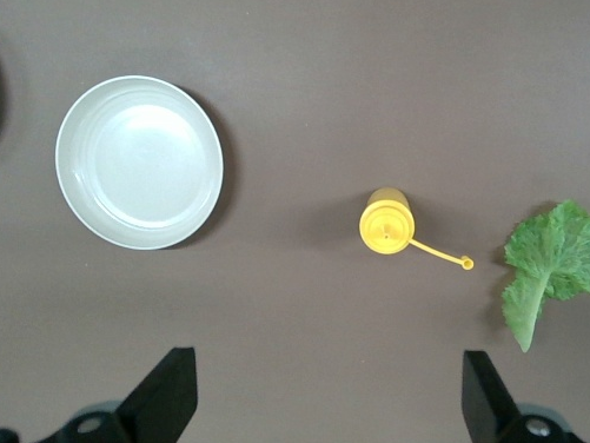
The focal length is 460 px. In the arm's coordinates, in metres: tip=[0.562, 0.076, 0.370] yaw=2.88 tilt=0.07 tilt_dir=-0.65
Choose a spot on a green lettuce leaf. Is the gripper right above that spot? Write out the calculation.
Green lettuce leaf: at (561, 252)
Spot straight below the gripper: (366, 242)
Error right in the picture ≈ 0.209 m
Error up in the picture ≈ -0.037 m
Picture right, in the arm's axes = (cos(yaw), sin(yaw)) = (cos(2.88), sin(2.88)) = (-0.966, 0.259)
Picture up, in the arm's axes = (-sin(yaw), cos(yaw)) = (-0.259, -0.966)
Move = error right × picture right + error up × picture up = 0.209 × (-0.966, 0.259) + (-0.037) × (-0.259, -0.966) = (-0.192, 0.090) m
Target = tip + move = (0.562, 0.076) + (-0.192, 0.090) = (0.370, 0.166) m
Distance to move = √((-0.192)² + 0.090²) = 0.212 m
Lined up (within 0.02 m)? 0.212 ≥ 0.02, so no
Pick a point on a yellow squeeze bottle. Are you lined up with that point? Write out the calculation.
Yellow squeeze bottle: at (388, 223)
Spot straight below the gripper: (366, 242)
Error right in the picture ≈ 0.018 m
Error up in the picture ≈ 0.016 m
Picture right, in the arm's axes = (cos(yaw), sin(yaw)) = (cos(2.88), sin(2.88)) = (-0.966, 0.259)
Picture up, in the arm's axes = (-sin(yaw), cos(yaw)) = (-0.259, -0.966)
Move = error right × picture right + error up × picture up = 0.018 × (-0.966, 0.259) + 0.016 × (-0.259, -0.966) = (-0.022, -0.011) m
Target = tip + move = (0.562, 0.076) + (-0.022, -0.011) = (0.540, 0.065) m
Distance to move = √((-0.022)² + (-0.011)²) = 0.025 m
Lined up (within 0.02 m)? 0.025 ≥ 0.02, so no
